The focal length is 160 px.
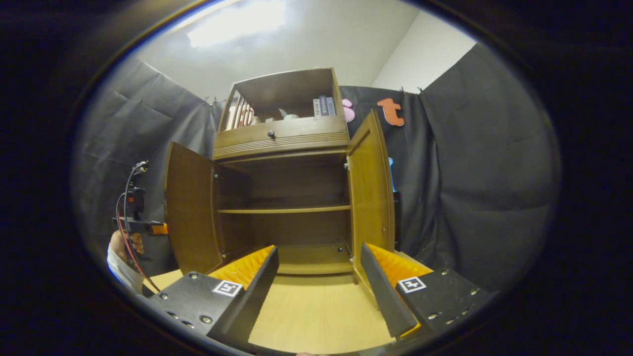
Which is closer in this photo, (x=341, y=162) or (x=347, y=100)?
(x=341, y=162)

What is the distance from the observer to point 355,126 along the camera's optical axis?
1.038 m

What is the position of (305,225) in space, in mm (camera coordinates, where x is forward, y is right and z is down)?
(908, -72, 297)

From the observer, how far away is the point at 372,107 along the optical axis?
1064mm

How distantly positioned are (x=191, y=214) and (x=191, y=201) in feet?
0.181

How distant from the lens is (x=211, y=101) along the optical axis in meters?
0.984

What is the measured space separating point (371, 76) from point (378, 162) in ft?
9.103

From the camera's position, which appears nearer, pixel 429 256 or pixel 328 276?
pixel 328 276

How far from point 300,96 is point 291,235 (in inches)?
40.53

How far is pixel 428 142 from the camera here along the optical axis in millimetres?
966

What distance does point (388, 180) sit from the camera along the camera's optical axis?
0.245 meters

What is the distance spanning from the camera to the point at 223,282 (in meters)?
0.065

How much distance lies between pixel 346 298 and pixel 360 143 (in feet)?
1.921

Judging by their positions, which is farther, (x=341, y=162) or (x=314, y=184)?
(x=314, y=184)

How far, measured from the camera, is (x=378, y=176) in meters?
0.285

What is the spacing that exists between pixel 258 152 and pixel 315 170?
0.401 meters

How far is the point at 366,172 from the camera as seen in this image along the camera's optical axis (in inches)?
14.54

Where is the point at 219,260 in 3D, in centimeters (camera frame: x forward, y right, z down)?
(51.5, -42.7, 39.2)

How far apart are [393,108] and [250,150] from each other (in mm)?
1148

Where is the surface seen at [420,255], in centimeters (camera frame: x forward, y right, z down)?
(91.5, 80.4, 65.5)

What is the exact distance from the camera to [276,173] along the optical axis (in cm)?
92.6

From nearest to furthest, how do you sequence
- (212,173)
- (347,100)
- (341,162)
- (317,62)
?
(212,173) < (341,162) < (347,100) < (317,62)

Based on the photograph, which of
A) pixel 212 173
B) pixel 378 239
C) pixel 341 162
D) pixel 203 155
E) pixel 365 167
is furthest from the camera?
pixel 203 155
